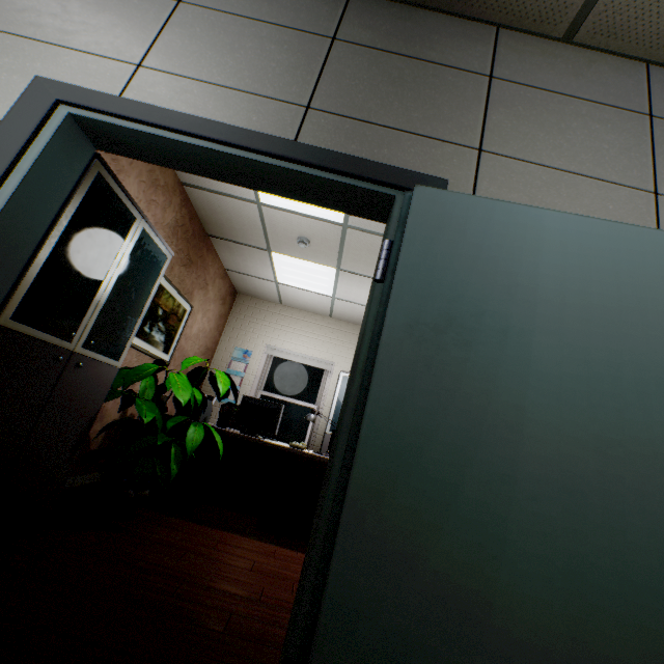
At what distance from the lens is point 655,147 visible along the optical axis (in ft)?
5.21

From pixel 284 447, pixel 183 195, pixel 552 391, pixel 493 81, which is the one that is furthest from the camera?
pixel 183 195

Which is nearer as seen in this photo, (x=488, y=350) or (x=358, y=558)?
(x=358, y=558)

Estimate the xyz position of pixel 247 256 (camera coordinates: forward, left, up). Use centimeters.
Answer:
(501, 128, 114)

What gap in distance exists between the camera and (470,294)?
1.16 m

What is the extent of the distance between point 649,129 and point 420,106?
1.14m

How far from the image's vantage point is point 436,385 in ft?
3.47

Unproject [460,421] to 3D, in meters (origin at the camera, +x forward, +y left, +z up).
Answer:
(1.02, -0.39, -0.28)

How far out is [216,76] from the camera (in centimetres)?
156

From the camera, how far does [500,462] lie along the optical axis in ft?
3.22

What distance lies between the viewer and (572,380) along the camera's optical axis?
1.05m

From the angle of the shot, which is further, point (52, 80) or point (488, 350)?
point (52, 80)

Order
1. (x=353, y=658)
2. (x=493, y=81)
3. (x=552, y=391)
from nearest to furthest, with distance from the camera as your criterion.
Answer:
(x=353, y=658) < (x=552, y=391) < (x=493, y=81)

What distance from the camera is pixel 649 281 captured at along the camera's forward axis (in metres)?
1.16

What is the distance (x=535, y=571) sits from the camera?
89cm

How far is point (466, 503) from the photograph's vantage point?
949 millimetres

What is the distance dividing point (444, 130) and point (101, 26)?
1.73m

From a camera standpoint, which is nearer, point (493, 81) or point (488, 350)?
point (488, 350)

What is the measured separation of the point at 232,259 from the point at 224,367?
2055 millimetres

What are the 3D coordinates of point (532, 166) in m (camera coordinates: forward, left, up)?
(1.51, -0.91, 0.75)

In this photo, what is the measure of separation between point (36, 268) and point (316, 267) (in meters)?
3.37

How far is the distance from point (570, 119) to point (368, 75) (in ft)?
3.28

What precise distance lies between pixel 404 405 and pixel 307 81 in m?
1.56
